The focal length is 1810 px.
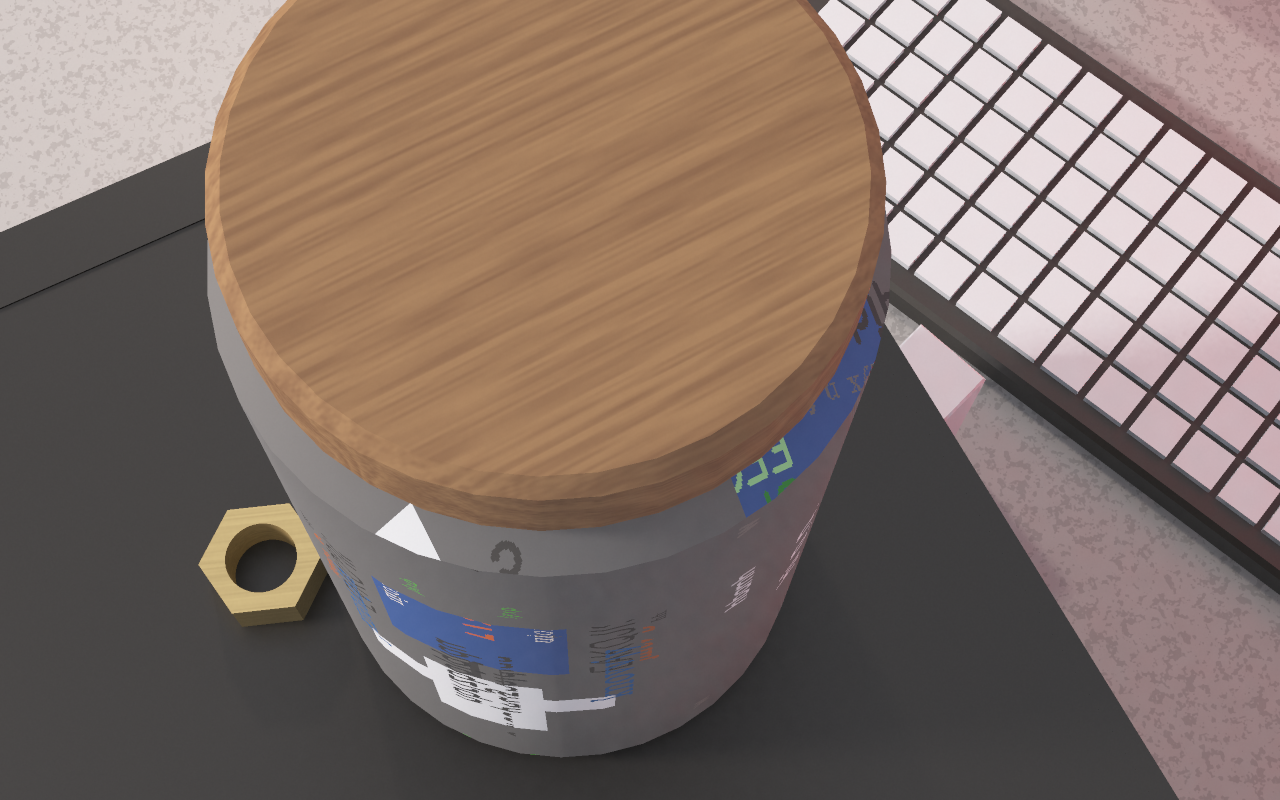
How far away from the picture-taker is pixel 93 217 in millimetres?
357

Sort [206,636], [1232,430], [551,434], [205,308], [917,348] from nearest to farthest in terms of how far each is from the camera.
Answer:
1. [551,434]
2. [206,636]
3. [205,308]
4. [917,348]
5. [1232,430]

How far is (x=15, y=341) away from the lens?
1.143ft

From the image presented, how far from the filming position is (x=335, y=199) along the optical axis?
0.200m

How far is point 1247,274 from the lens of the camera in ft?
2.198

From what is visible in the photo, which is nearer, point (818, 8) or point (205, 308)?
point (205, 308)

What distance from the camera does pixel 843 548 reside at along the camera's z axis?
0.337 meters

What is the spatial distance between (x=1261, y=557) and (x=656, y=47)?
19.08 inches

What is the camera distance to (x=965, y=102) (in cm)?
69.0

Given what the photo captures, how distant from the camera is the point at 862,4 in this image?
0.705 m

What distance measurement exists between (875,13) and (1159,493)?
0.215 meters

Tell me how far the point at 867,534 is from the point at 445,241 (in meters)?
0.160

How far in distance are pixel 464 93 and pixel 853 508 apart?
15.8cm

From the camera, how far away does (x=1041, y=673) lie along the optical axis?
1.081ft

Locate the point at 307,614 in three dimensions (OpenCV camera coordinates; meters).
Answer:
(-0.061, 0.039, 0.331)

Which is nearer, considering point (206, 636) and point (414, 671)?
point (414, 671)

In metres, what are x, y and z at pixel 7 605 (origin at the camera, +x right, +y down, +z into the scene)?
(-0.115, 0.037, 0.330)

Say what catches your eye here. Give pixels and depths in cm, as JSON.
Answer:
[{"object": "nut", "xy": [246, 535], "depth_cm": 32.9}]
